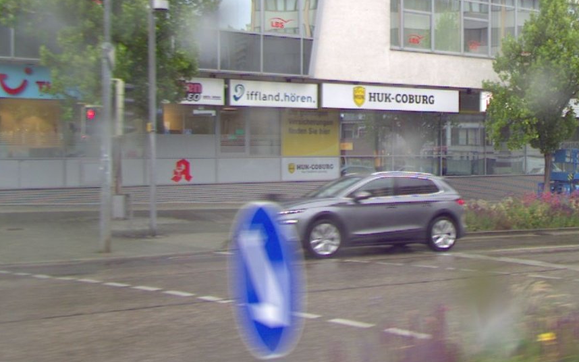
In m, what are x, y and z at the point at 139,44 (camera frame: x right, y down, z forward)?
(-3.94, -3.53, 18.41)

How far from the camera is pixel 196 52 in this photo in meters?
21.0

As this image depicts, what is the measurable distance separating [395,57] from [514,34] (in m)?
5.18

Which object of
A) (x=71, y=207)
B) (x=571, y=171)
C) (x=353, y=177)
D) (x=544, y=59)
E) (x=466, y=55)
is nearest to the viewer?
(x=353, y=177)

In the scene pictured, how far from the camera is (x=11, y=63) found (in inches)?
857

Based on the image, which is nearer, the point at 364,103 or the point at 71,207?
the point at 71,207

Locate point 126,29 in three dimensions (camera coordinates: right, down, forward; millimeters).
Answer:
(-4258, -3877, 18298)

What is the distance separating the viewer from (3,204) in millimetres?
22765

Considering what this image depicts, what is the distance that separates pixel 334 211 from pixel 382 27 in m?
25.6

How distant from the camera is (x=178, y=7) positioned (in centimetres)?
1877

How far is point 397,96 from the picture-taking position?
27.5 metres

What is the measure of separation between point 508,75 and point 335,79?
6.88 meters

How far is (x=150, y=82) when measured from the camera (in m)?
16.2

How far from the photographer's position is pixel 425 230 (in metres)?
13.4

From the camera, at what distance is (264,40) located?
24596 millimetres

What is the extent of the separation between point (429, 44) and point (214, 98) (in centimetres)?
982

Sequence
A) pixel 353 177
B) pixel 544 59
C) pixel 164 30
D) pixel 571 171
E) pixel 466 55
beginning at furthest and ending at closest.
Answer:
1. pixel 466 55
2. pixel 571 171
3. pixel 544 59
4. pixel 164 30
5. pixel 353 177

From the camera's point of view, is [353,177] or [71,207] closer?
[353,177]

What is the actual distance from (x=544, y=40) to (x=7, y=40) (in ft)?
61.1

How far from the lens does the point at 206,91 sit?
79.3 ft

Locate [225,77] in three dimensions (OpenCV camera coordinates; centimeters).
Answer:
(-236, -383, 2601)

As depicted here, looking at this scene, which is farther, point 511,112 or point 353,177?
point 511,112

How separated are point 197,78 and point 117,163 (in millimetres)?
5323
